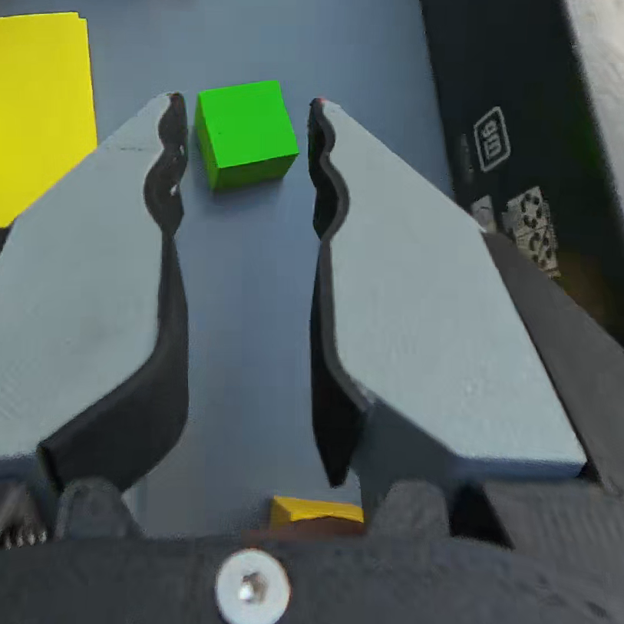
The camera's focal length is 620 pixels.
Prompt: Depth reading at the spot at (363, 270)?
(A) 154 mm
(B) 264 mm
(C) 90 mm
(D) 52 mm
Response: C

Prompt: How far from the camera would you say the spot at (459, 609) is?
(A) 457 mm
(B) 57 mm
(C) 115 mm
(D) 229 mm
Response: B

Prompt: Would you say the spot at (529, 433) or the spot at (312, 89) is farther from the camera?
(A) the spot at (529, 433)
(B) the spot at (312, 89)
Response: B

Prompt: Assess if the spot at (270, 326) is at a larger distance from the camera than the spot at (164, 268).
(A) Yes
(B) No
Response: A

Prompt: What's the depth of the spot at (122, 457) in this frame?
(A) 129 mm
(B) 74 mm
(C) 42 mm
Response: B

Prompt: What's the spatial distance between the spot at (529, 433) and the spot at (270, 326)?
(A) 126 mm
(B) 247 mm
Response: A

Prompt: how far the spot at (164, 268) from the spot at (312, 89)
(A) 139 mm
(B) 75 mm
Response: A

